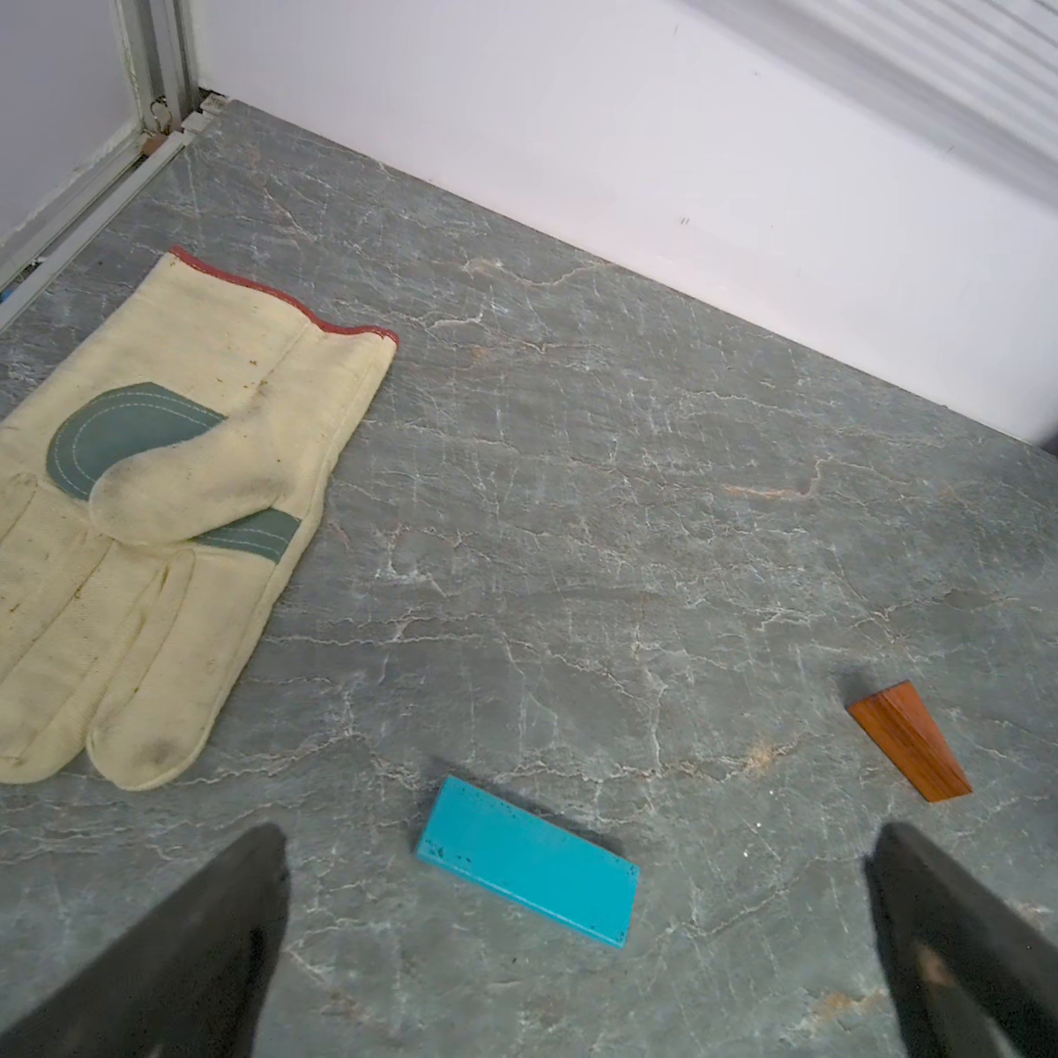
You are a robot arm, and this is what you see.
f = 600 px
The actual length of the teal bar at (486,839) is close to 9.0 centimeters.
Looking through the camera, the teal bar at (486,839) is about 23.8 centimeters away.
